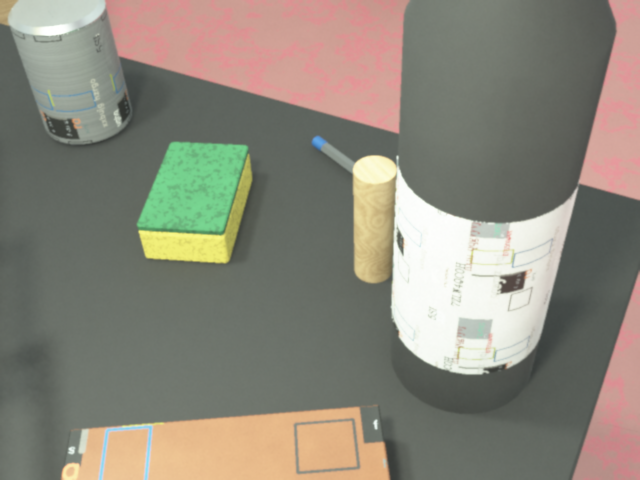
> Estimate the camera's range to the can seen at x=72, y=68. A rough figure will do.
24 inches
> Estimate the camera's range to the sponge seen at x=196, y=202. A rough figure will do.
22 inches
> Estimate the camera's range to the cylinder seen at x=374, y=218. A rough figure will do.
20 inches
